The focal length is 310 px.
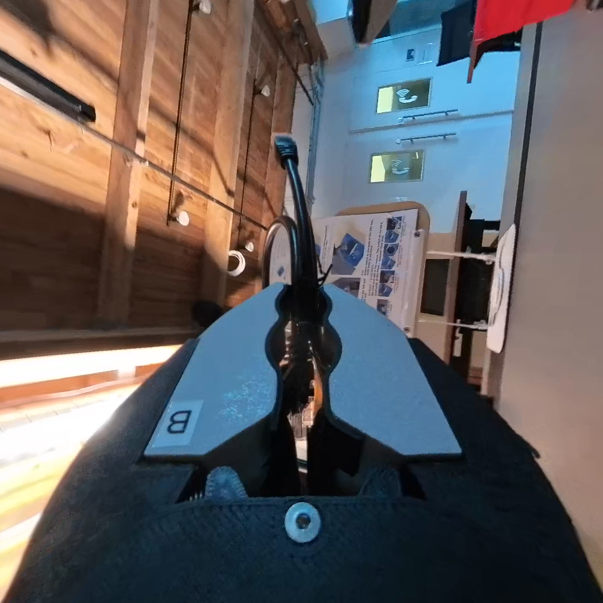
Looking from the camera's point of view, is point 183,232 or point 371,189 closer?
point 183,232

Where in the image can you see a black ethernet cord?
[298, 220]

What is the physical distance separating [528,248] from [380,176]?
4.989 m

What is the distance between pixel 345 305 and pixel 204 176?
4058 mm

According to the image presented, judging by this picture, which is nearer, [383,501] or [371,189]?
[383,501]

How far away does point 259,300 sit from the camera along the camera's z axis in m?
0.113

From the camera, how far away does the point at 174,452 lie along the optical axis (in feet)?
0.208

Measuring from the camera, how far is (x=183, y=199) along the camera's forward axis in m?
3.441

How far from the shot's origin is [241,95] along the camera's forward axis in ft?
12.281

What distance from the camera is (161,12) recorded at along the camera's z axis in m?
3.018

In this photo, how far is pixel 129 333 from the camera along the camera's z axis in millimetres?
2479

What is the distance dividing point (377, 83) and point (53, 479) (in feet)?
20.834

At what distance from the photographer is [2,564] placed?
2.131 m

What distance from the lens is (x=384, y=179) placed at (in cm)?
492.7

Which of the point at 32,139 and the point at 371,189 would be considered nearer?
the point at 32,139

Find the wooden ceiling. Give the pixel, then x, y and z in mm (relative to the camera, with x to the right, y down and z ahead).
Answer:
[57,188], at (-1793, -827, 2327)

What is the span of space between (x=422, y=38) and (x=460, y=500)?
650.0 cm

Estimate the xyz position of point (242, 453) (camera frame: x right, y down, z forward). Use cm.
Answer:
(-1.3, 3.3, 6.6)

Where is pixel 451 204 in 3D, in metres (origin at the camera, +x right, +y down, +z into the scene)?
(2.203, -1.411, 4.534)
